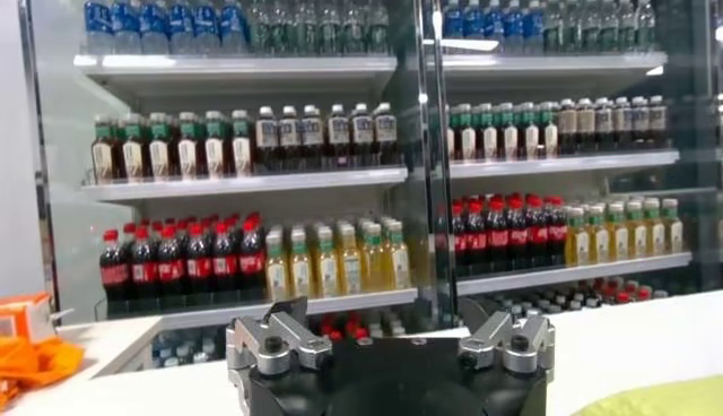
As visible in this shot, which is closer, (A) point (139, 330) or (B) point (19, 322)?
(B) point (19, 322)

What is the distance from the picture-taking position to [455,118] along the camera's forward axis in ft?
3.860

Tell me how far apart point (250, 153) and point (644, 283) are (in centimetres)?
153.1

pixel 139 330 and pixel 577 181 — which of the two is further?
pixel 577 181

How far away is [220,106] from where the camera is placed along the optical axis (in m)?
1.284

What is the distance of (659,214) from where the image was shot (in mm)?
1271

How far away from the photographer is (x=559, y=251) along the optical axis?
1.210m

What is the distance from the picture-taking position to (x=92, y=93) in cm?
109.9

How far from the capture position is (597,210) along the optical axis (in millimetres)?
1223

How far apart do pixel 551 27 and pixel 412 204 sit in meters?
0.777

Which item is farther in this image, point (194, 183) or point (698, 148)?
point (698, 148)

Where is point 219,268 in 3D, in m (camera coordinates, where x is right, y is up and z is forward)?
(-0.388, -0.149, 1.014)

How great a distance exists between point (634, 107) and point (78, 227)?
5.858ft

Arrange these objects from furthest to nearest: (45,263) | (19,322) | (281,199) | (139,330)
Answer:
(281,199) → (45,263) → (139,330) → (19,322)

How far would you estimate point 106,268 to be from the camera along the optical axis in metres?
0.966

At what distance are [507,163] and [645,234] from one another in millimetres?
552

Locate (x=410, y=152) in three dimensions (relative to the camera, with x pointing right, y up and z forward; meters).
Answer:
(0.141, 0.177, 1.075)

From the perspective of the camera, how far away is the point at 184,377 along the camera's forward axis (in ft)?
1.595

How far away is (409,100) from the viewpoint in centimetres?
105.3

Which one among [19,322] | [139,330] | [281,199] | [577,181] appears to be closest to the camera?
[19,322]

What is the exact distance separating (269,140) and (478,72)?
2.238 feet

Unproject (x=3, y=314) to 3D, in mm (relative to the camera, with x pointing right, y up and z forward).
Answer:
(-562, -159, 581)

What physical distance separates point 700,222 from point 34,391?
174.3 cm
